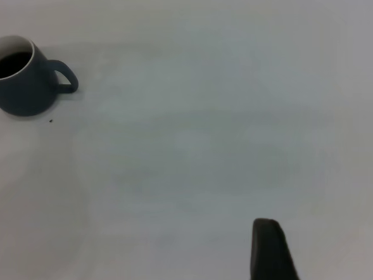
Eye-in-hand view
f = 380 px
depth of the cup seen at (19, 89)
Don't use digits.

forty-nine centimetres

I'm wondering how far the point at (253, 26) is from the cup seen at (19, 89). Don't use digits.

thirty-six centimetres

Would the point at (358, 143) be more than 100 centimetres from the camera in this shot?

no

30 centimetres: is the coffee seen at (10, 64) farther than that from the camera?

yes

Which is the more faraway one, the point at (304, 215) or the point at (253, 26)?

the point at (253, 26)

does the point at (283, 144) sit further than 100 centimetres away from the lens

no

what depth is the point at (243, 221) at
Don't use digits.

forty-seven centimetres

